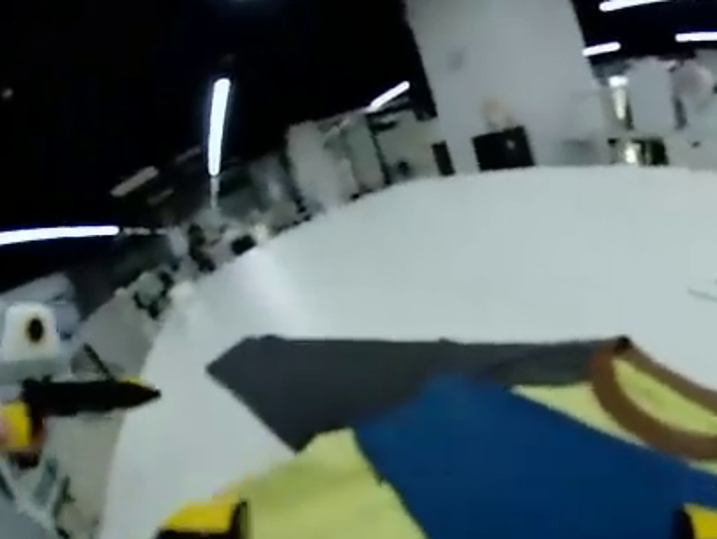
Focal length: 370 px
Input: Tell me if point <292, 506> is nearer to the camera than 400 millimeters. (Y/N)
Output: Y.
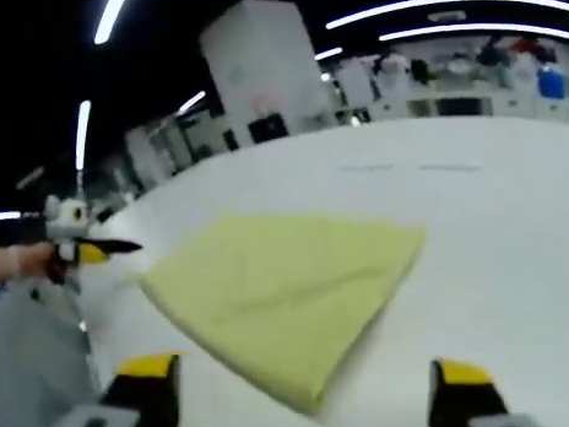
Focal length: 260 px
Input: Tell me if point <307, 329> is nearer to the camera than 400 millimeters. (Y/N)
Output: Y.
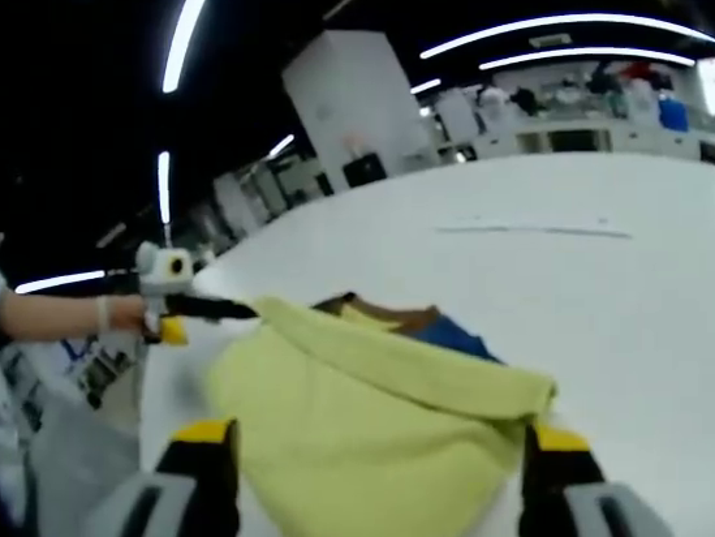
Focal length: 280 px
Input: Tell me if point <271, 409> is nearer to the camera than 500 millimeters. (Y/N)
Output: Y.
